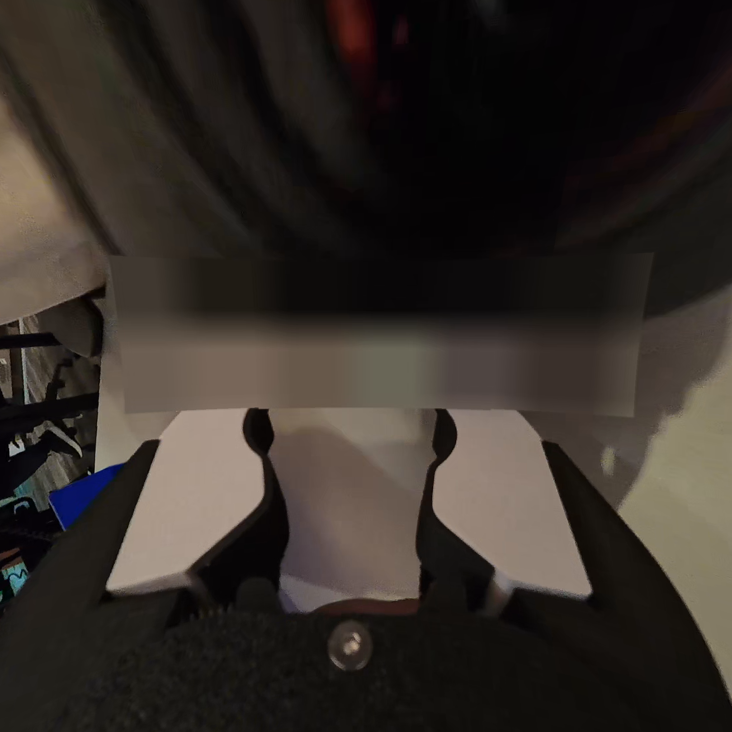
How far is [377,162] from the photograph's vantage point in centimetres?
4.3

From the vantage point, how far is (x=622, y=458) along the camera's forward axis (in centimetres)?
13.9

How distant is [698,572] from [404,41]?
0.180 meters

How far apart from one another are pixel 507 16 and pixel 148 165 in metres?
0.039

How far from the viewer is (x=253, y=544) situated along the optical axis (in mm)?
65

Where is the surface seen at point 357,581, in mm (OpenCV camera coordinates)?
(-7, 145, 231)

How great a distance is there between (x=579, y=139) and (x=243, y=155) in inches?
1.50

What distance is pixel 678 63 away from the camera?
0.042 meters

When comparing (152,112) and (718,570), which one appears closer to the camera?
(152,112)

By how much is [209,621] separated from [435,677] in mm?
31

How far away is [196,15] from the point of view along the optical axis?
0.034 m

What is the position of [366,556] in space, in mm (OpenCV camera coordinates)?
(-1, 123, 224)

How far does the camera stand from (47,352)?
113.40 inches

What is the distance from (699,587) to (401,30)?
185 mm

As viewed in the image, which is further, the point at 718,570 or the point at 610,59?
the point at 718,570

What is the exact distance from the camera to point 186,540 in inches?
2.45

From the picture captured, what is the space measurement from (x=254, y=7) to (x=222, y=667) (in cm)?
7.1

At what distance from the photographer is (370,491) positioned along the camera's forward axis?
0.215m

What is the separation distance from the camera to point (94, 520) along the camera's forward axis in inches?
2.56

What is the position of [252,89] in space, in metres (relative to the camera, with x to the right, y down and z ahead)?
(-0.011, -0.027, 0.037)
